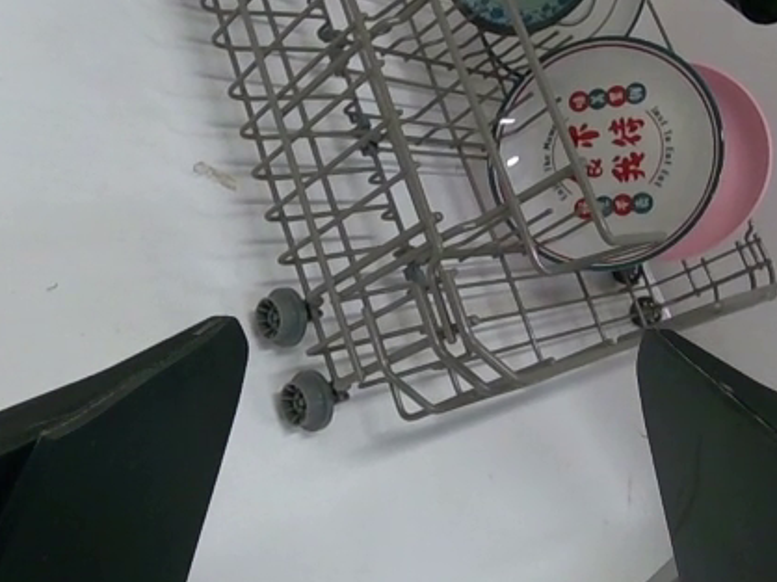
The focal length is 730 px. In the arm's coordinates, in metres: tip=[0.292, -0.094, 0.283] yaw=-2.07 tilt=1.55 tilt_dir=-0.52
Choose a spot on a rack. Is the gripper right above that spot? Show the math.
Rack: at (355, 119)
Going straight down, the gripper lands at: (6, 579)
Gap right in the image ≈ 0.111 m
Gap up in the image ≈ 0.342 m
Image right, in the arm's axes = (cos(yaw), sin(yaw)) = (cos(-2.07), sin(-2.07)) = (-0.479, -0.878)
Image up, in the arm's axes = (-sin(yaw), cos(yaw)) = (0.878, -0.479)
Move = gap right × image right + gap up × image up = 0.111 × (-0.479, -0.878) + 0.342 × (0.878, -0.479) = (0.247, -0.261) m
Goal = tip + move = (0.292, -0.094) + (0.247, -0.261) = (0.539, -0.355) m
Distance to move = √(0.247² + (-0.261)²) = 0.359 m
Lined up (within 0.02 m)? 0.359 ≥ 0.02, so no
